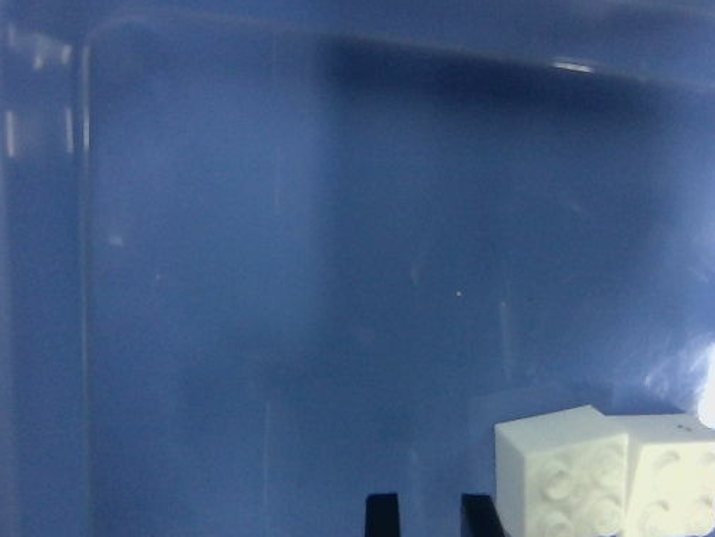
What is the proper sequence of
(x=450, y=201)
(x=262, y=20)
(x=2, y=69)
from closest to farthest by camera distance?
1. (x=2, y=69)
2. (x=262, y=20)
3. (x=450, y=201)

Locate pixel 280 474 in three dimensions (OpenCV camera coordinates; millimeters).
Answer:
(-21, 56, 178)

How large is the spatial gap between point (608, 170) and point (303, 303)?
0.299 feet

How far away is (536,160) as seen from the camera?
17.7 cm

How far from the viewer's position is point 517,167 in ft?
0.576

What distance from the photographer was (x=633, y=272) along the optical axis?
192 mm

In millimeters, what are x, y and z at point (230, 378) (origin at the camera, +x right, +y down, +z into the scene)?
(-32, 28, 169)

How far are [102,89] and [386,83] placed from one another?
0.064 m

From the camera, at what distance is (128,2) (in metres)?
0.141

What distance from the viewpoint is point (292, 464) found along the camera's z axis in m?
0.179

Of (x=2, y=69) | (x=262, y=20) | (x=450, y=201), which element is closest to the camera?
(x=2, y=69)

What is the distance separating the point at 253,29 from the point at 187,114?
2.4 centimetres

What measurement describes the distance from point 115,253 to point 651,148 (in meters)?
0.143

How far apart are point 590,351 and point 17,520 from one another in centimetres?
15.2

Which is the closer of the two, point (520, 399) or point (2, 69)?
point (2, 69)

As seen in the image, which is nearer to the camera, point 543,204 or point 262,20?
point 262,20

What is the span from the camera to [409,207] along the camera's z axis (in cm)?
17.1

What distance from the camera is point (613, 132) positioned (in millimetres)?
180

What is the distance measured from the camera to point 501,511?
192mm

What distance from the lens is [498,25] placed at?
0.153 m

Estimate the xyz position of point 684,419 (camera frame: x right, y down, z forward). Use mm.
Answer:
(102, 47, 203)

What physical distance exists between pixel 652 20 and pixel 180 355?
5.29 inches
